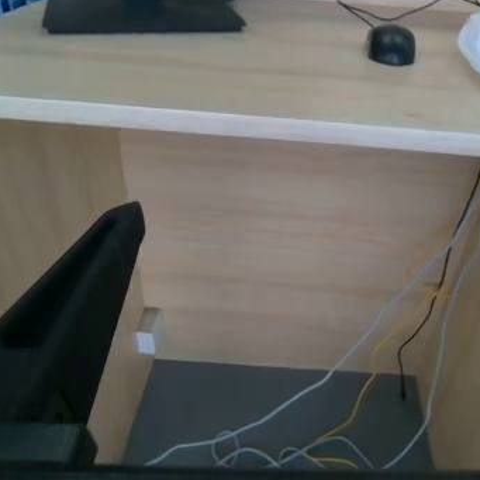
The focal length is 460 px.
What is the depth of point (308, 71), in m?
0.474
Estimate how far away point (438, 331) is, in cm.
117.6
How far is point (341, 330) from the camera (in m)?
1.233
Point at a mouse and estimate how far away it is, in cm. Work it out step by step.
Pixel: (392, 38)
Opposite edges: (368, 45), (414, 45)
Span in pixels = 414 - 368 = 46 px
Physical span ~ 5.2 cm
Depth = focal length * physical span / span in pixels = 460 * 5.2 / 46 = 52.0 cm
